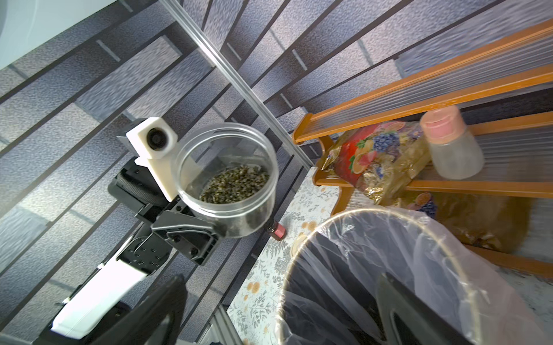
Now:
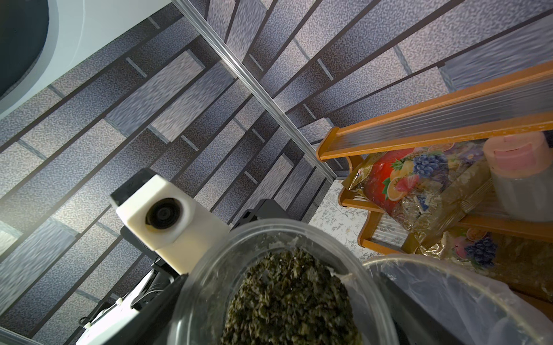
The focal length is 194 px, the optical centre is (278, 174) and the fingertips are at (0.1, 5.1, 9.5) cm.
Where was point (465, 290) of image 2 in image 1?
[400, 223]
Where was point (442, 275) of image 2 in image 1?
[385, 216]
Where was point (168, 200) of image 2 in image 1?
[159, 130]
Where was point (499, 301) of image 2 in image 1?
[419, 224]
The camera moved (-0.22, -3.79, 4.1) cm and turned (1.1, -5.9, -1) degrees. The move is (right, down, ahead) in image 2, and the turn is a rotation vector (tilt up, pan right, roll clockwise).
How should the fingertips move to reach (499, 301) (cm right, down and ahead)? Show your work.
Match in image 1: (419, 224)
Lens distortion: small
With the camera's turn undone = (419, 224) rotated by (-1.1, 5.9, 1) degrees = (452, 235)
Shift in y = 235 - 301 = -66 px
Pixels from centre = 235 - 174 = 61 px
Depth = (focal length * move down - pixels from centre * move ahead) / shift = (194 * (-3.79) - 61 * 4.1) / (-66) = (-735.26 - 250.1) / (-66) = -985.36 / (-66) = 14.9 cm
Right of the camera ≈ 17.0 cm
Down from the camera ≈ 9.2 cm
Offset = (right, down, depth) - fingertips = (17.0, 9.2, 14.9) - (0.1, 5.1, 9.5) = (16.9, 4.1, 5.4) cm
Would the fingertips close on that exact spot? no
